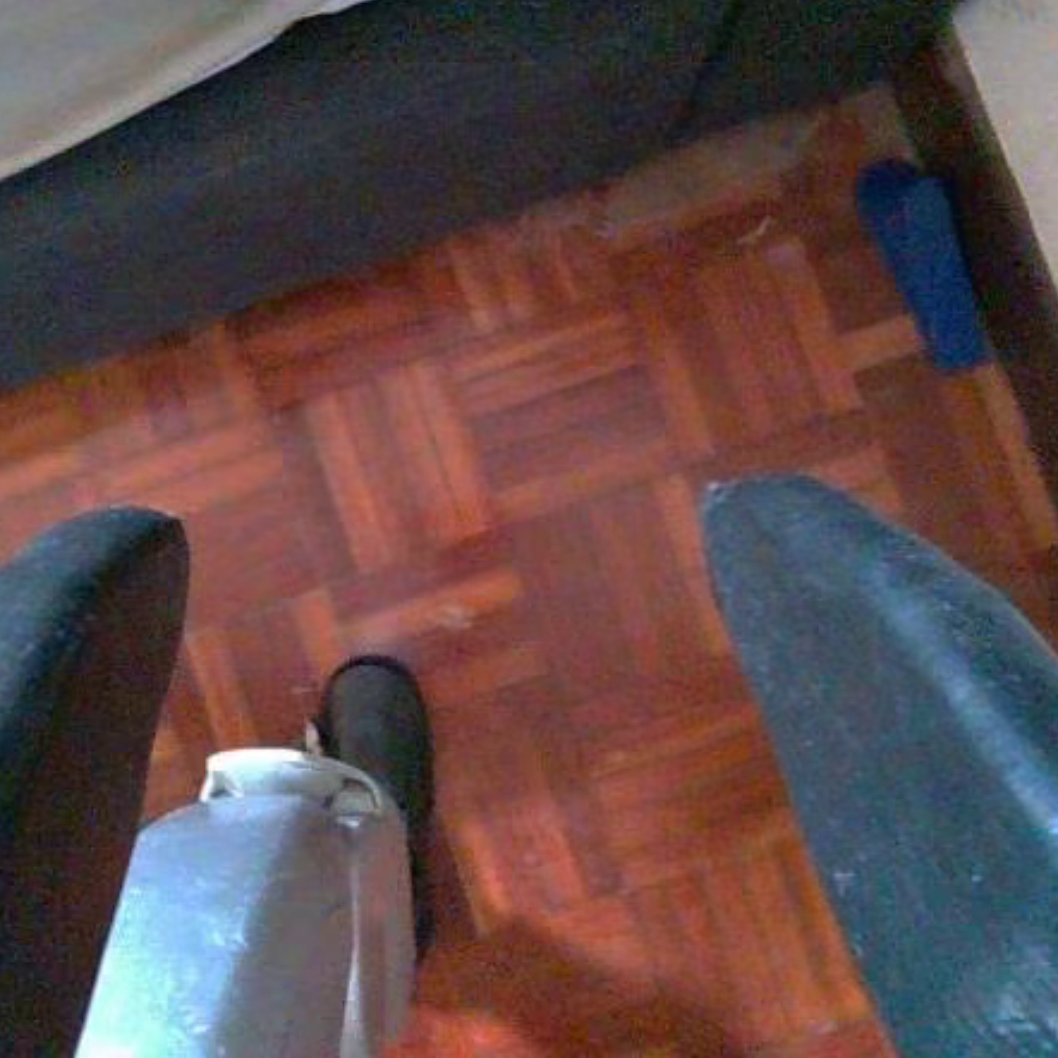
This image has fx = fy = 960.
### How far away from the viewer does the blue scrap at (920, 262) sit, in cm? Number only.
66.1

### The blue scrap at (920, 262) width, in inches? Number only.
1.9

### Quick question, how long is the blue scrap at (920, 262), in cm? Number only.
15.5

